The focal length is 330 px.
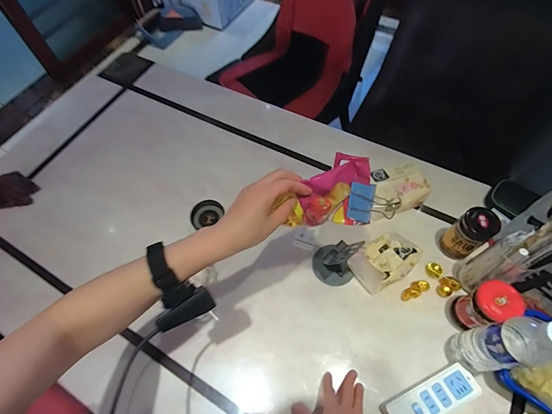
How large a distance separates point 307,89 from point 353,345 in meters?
1.11

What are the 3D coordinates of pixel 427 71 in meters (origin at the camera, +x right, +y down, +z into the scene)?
(0.436, -0.395, 0.977)

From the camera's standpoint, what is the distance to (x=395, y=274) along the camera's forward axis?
26.05 inches

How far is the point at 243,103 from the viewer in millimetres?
920

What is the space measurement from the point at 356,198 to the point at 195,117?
0.64 metres

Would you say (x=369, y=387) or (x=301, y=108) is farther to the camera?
(x=301, y=108)

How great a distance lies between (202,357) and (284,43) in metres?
1.43

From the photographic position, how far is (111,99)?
100.0cm

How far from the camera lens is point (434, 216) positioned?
77.0cm

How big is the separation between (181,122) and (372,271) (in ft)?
2.17

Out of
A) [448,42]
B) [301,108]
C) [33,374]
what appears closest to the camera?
[33,374]

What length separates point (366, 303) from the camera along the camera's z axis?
0.67 m

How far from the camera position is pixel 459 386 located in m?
0.57

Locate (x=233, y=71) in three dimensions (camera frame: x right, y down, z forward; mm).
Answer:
(-208, -656, 1574)

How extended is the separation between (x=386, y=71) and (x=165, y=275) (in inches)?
38.57

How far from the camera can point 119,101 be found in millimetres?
1003

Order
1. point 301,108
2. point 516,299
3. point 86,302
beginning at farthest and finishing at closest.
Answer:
point 301,108 → point 516,299 → point 86,302

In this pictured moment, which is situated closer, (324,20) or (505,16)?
(505,16)

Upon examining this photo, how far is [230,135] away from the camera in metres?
0.90

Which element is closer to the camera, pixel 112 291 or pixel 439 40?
pixel 112 291

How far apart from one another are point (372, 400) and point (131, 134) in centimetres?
87.8

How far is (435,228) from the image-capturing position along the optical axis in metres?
0.75

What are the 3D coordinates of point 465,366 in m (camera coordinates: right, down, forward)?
(0.339, 0.285, 0.607)
